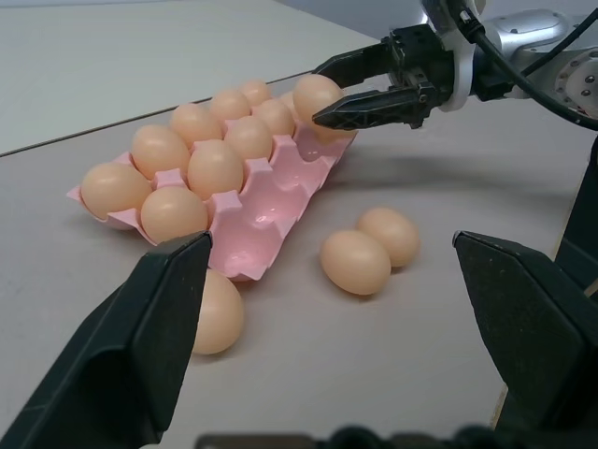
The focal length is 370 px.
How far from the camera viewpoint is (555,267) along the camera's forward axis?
74 mm

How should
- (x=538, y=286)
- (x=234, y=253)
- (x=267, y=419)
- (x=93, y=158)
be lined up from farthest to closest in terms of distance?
1. (x=93, y=158)
2. (x=234, y=253)
3. (x=267, y=419)
4. (x=538, y=286)

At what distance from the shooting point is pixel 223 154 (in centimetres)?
25.5

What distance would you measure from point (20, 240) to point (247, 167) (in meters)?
0.152

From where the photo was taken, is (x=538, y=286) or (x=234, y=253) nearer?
(x=538, y=286)

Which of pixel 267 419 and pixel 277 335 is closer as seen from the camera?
pixel 267 419

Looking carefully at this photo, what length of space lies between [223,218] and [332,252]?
0.073 metres

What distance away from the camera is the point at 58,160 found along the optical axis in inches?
11.45

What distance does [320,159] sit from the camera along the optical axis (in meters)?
0.300

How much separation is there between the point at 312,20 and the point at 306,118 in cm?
59.8

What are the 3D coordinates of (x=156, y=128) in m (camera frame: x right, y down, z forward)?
(-0.103, -0.071, 0.264)

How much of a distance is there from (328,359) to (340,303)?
4.0 centimetres

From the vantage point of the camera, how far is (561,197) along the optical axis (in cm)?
38.2

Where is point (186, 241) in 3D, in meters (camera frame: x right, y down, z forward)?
(-0.026, 0.003, 0.086)

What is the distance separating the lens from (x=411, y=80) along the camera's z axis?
26.4 cm

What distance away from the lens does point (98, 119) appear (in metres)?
0.344

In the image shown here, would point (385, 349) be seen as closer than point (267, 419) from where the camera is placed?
No

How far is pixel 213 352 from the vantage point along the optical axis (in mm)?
187

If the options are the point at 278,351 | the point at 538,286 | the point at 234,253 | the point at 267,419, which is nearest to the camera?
the point at 538,286

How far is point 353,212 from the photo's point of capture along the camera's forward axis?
30.7 cm

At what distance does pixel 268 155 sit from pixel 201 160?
0.195ft

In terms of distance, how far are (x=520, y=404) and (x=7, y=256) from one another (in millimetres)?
264

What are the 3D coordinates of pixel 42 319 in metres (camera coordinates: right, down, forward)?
(-0.137, 0.049, 0.194)
